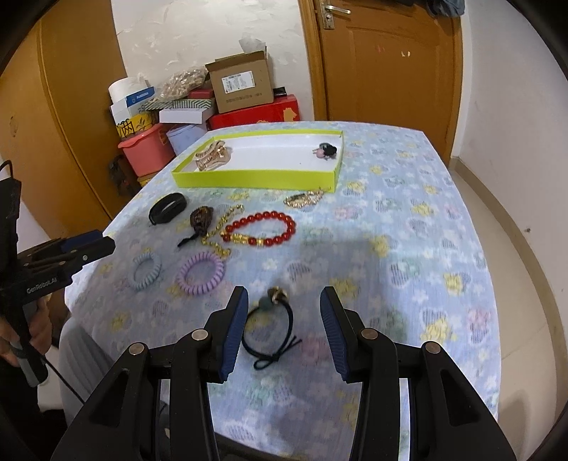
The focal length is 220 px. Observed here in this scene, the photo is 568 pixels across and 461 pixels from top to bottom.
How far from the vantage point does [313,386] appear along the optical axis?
0.434 feet

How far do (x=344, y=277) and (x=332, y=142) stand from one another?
0.273 meters

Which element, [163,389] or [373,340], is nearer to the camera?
[373,340]

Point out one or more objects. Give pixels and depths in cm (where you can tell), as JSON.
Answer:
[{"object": "black hair tie", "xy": [272, 332]}, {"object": "flowered tablecloth", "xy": [408, 227], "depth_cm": 22.0}]

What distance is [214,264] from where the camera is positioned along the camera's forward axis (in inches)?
8.91

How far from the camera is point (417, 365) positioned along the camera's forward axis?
0.060m

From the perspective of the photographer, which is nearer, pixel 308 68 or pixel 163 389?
pixel 163 389

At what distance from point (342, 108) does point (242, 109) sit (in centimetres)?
49.1

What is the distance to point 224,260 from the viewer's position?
22.8cm

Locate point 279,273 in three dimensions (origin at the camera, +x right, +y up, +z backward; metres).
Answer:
(-0.003, -0.034, -0.207)

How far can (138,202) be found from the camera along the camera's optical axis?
1.184 feet

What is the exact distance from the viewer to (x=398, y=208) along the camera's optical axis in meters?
0.242

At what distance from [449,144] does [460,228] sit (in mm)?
1300

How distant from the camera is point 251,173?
0.298 metres

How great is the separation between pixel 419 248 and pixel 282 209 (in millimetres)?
168

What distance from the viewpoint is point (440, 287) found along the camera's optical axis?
0.164 metres

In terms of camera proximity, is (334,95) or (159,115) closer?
(159,115)

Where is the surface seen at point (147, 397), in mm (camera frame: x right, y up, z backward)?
(-44, -52, -46)
